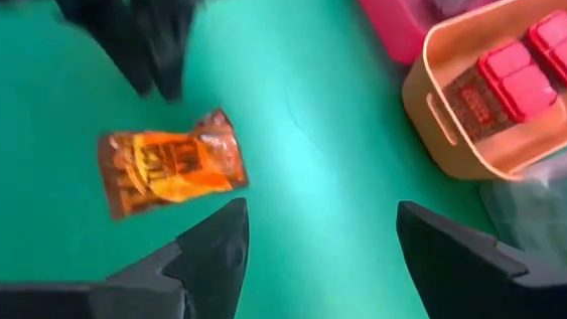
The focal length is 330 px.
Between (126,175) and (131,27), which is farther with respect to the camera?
(126,175)

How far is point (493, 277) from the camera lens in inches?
2.37

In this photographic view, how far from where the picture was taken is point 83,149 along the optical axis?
310 mm

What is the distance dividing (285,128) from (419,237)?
24.7cm

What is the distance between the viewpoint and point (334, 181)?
1.046 feet

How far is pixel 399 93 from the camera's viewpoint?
346 mm

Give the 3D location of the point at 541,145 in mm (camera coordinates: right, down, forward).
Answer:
(261, -14, 318)

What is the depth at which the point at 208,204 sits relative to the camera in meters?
0.306

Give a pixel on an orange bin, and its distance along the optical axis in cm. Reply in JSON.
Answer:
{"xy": [440, 126], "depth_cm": 28.0}

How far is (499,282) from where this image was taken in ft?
0.194

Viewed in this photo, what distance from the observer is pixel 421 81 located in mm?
286

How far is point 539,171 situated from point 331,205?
0.572ft

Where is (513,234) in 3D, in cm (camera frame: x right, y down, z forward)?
(21.8, 7.2, 30.0)

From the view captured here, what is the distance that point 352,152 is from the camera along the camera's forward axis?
0.327 metres

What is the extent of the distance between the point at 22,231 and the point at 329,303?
0.901ft

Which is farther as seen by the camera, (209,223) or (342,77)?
(342,77)

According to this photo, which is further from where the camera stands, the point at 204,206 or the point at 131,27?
the point at 204,206

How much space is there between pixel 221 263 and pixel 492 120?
0.294m
